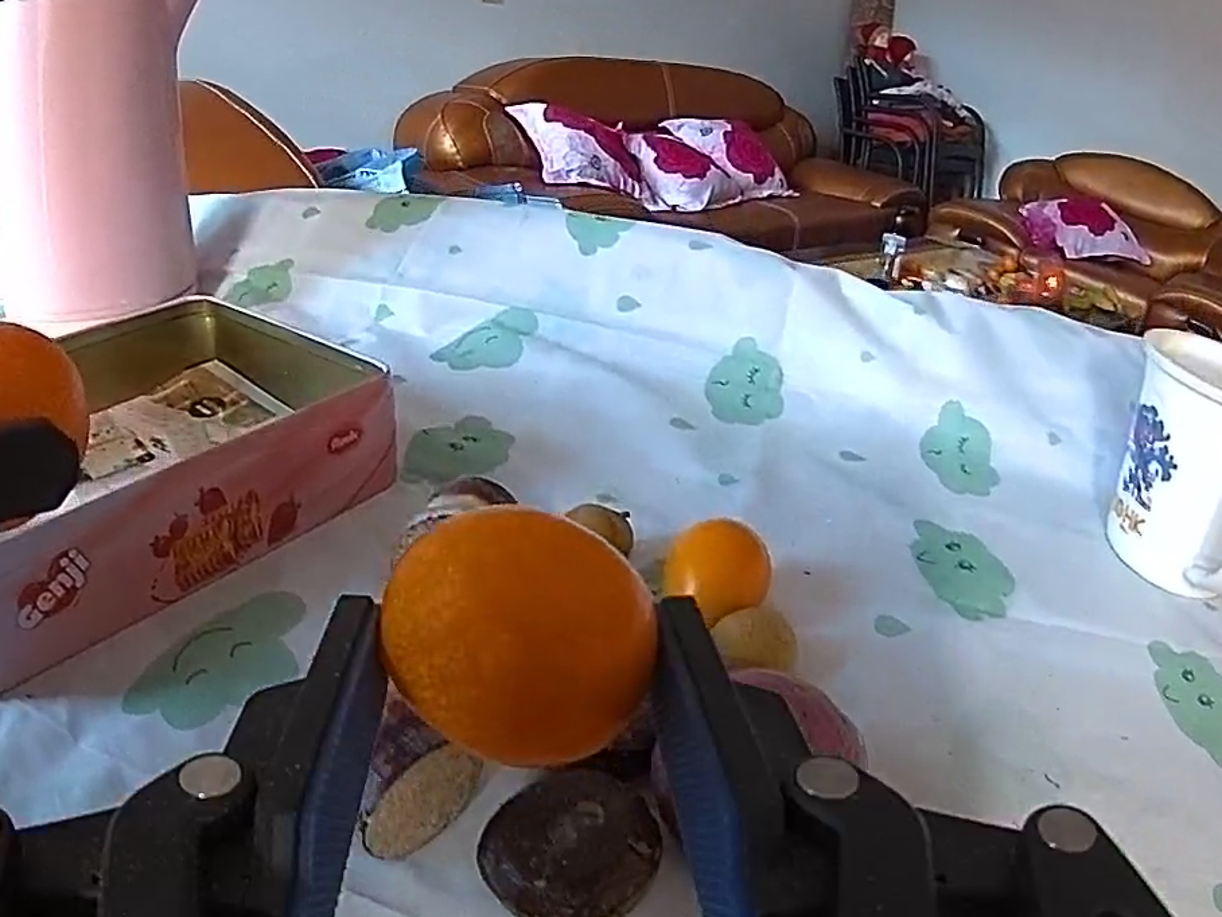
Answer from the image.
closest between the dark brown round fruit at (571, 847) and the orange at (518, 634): The orange.
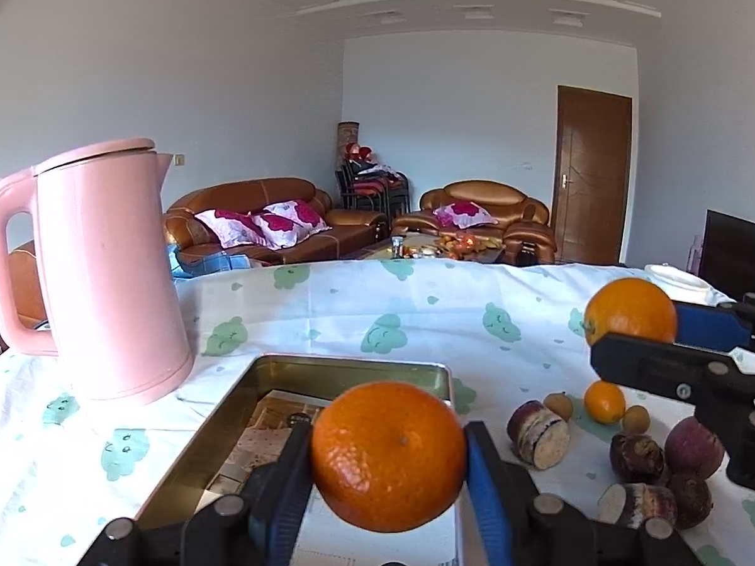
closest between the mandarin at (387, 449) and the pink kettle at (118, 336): The mandarin.
